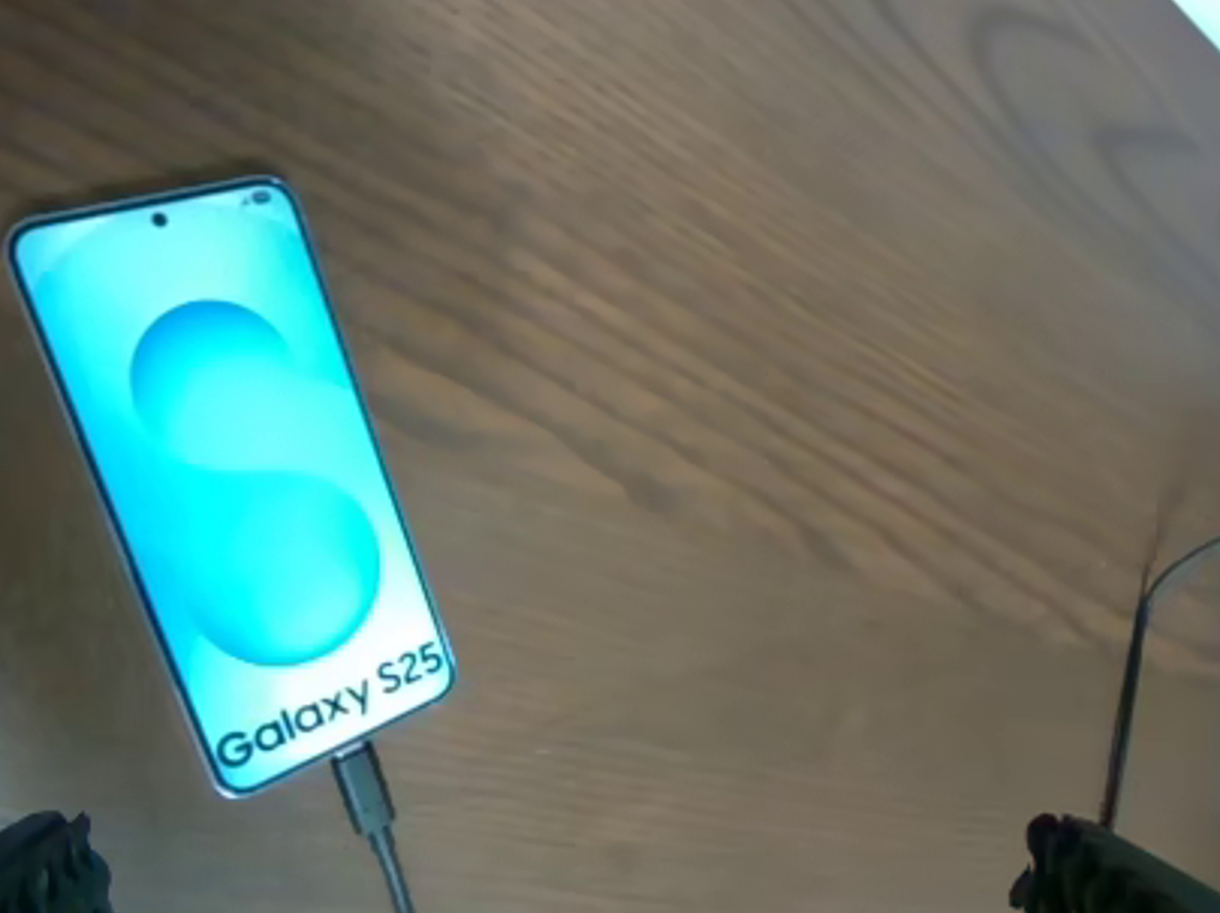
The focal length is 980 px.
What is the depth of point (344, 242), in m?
0.269
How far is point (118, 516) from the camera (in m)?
0.230
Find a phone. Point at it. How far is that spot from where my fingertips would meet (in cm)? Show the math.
Where the fingertips would meet: pixel (571, 872), depth: about 9.5 cm
Phone: pixel (167, 281), depth: about 23.5 cm
Ahead = object depth - fingertip depth = 23.5 - 9.5 = 14.0 cm
Right of the fingertips: about -9.9 cm
Down from the fingertips: about -9.3 cm
Straight-line distance = sqrt(ahead^2 + right^2 + down^2) = sqrt(14.0^2 + (-9.9)^2 + (-9.3)^2) = 19.5 cm
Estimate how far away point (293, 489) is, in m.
0.251
